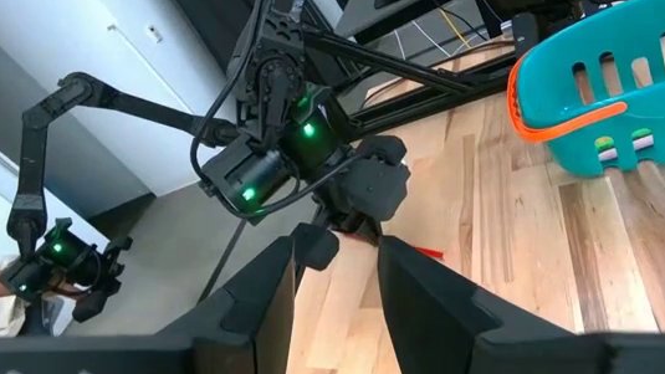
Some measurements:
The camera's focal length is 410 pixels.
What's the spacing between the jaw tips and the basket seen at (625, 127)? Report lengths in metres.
About 0.362 meters.
